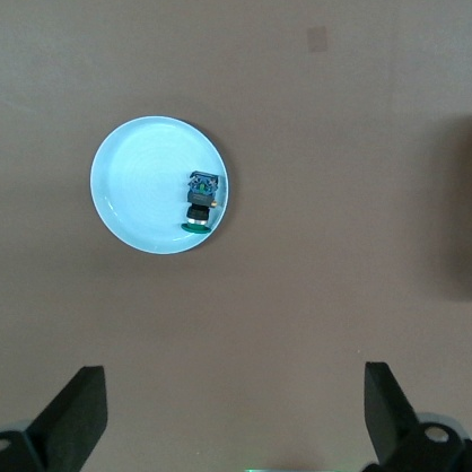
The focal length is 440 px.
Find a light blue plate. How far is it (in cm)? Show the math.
Pixel: (145, 162)
Endpoints: (159, 116), (159, 253)
Size in pixels = 253 - 116 = 137 px
Physical size ≈ 18.4 cm
Depth = focal length * physical size / size in pixels = 440 * 18.4 / 137 = 59.1 cm
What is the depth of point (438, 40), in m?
0.536
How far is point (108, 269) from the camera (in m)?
0.626
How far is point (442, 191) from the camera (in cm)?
57.6
